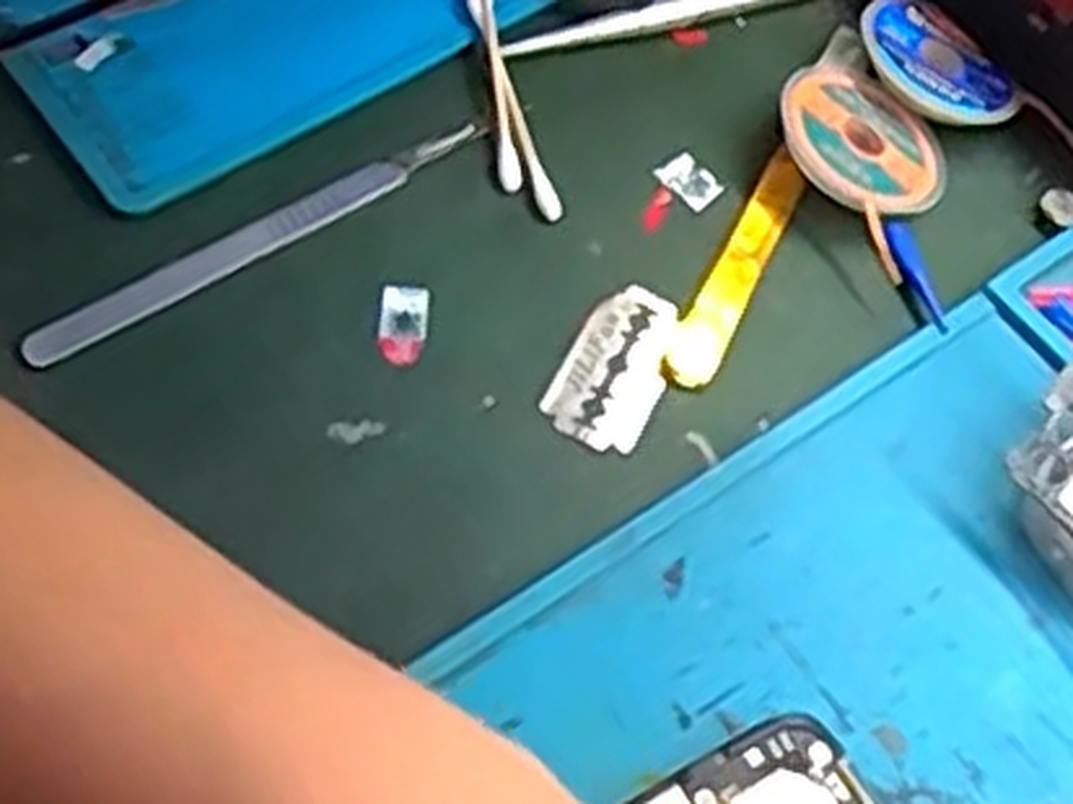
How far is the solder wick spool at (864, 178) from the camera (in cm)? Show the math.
Opposite edges: (803, 67), (900, 282)
Physical span ~ 5.8 cm
Span in pixels = sqrt((900 - 803)**2 + (282 - 67)**2) = 236 px
Focal length ~ 1480 px
Depth = focal length * physical span / span in pixels = 1480 * 5.8 / 236 = 36.4 cm
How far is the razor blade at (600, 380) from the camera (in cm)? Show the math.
Opposite edges: (655, 294), (577, 443)
Physical span ~ 3.8 cm
Span in pixels = sqrt((655 - 577)**2 + (443 - 294)**2) = 168 px
Depth = focal length * physical span / span in pixels = 1480 * 3.8 / 168 = 33.5 cm
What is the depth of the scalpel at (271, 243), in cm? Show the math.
Opposite edges: (23, 358), (484, 127)
Physical span ~ 12.0 cm
Span in pixels = sqrt((484 - 23)**2 + (358 - 127)**2) = 516 px
Depth = focal length * physical span / span in pixels = 1480 * 12.0 / 516 = 34.4 cm
